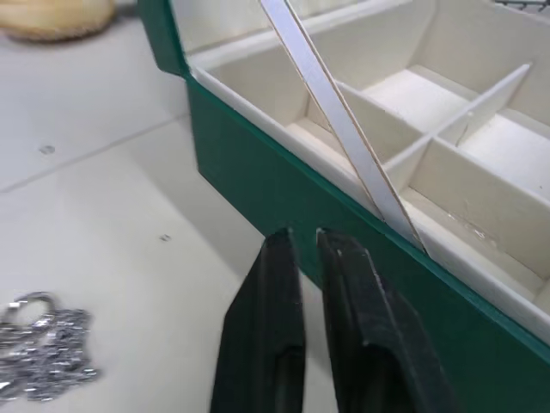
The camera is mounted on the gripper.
1. Verify: point (81, 380) has smaller depth from the camera than point (520, 126). True or false?
true
2. Would you say point (333, 229) lies more than 29 cm from where the camera is? True or false?
false
3. Is the camera closer to point (388, 71) than to point (290, 236)? True or false?
false
4. In this picture, how far from the camera is point (61, 42) in centimeters?
28.3 cm
5. need distance point (61, 42) to point (81, 380)
Measure in centimeters.
28.1 cm
6. Camera-to-point (419, 240) range in centimeters?
9.5 cm
